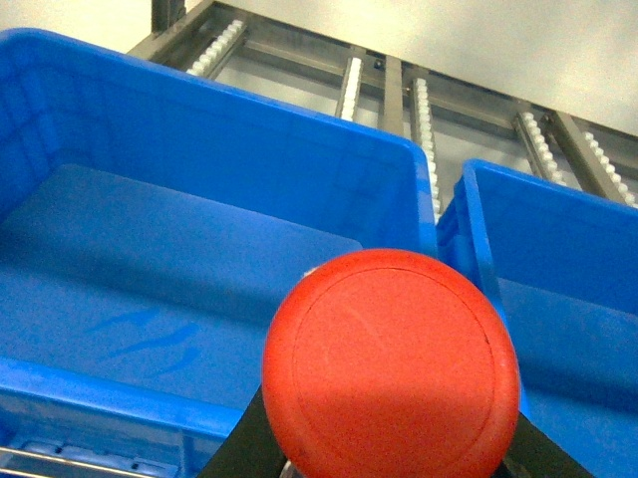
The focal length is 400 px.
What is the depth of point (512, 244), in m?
0.502
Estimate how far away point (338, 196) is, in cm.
47.3
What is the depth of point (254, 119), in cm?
41.6
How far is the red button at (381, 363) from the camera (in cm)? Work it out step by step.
Real span ≈ 4.0 cm
Opposite edges: (262, 363), (516, 363)
Apparent span = 516 - 262 = 254 px
Depth = focal length * real span / apparent span = 400 * 4.0 / 254 = 6.3 cm
